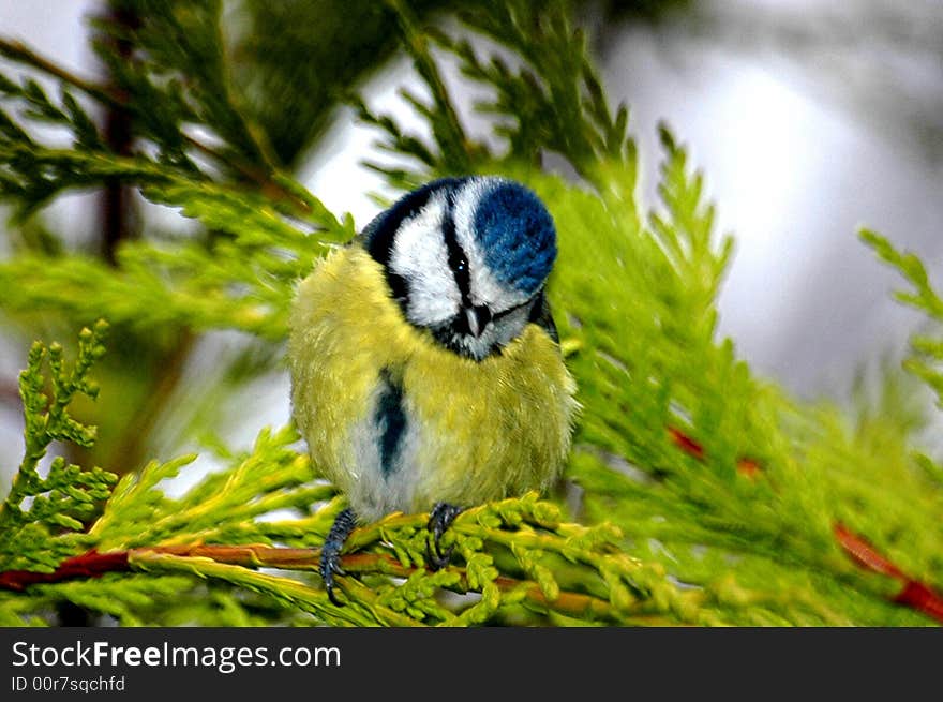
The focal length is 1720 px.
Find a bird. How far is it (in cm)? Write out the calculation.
Location: (432, 359)
Endpoints: (335, 600), (480, 176)
Size in the image = sqrt((480 - 335)^2 + (600 - 176)^2) = 448 px
True size ≈ 7.8 cm
Distance from the camera = focal length * true size / size in the image = 1720 * 7.8 / 448 = 29.9 cm
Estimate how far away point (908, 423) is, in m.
0.350
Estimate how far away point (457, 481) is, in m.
0.300
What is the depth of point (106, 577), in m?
0.262
